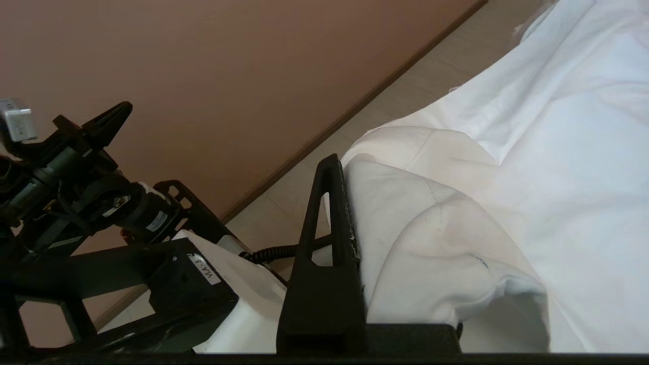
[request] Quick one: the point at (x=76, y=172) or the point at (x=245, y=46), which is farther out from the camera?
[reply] Given the point at (x=245, y=46) and the point at (x=76, y=172), the farther one from the lens is the point at (x=245, y=46).
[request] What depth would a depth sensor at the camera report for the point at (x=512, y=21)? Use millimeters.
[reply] The estimated depth of the point at (x=512, y=21) from the camera is 1590 millimeters.
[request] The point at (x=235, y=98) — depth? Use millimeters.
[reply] Looking through the camera, the point at (x=235, y=98) is about 930 millimeters away.
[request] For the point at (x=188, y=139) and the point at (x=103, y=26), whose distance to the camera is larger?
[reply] Comparing the point at (x=103, y=26) and the point at (x=188, y=139), the more distant object is the point at (x=188, y=139).
